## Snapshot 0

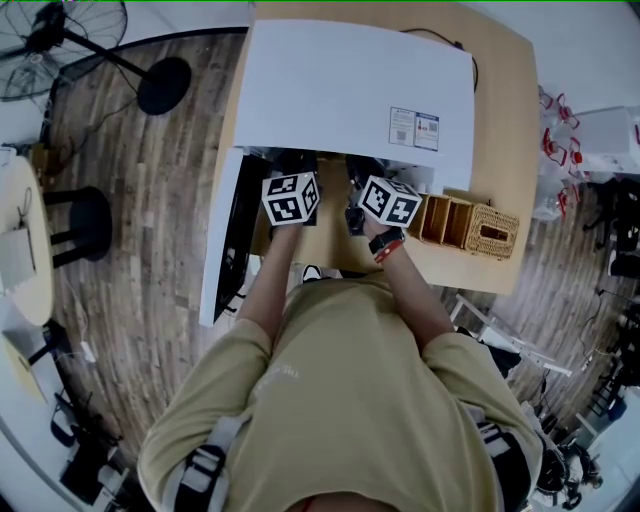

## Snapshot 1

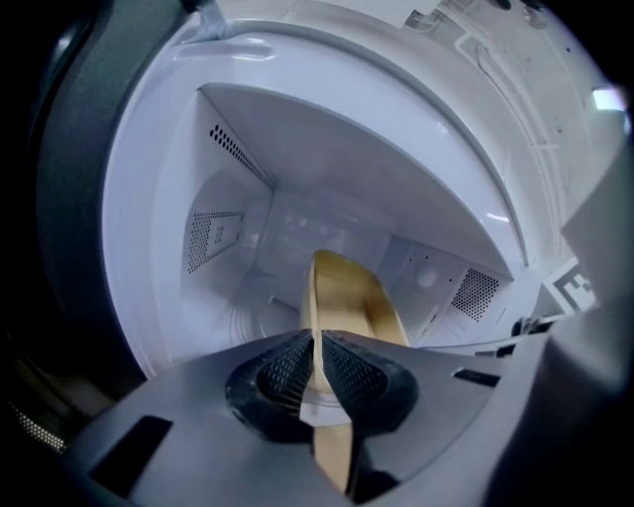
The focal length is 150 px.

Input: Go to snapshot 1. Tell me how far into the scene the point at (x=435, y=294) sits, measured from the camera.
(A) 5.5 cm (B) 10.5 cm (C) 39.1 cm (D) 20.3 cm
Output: (D)
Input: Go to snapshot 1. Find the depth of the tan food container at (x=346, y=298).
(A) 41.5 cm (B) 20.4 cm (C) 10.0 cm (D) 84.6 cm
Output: (B)
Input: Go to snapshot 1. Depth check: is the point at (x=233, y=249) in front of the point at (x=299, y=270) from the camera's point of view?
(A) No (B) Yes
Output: (B)
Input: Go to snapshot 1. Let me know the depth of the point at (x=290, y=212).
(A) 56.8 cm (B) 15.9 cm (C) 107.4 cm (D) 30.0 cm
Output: (D)
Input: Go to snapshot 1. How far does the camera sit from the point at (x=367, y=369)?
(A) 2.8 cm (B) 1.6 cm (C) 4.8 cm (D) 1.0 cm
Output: (C)
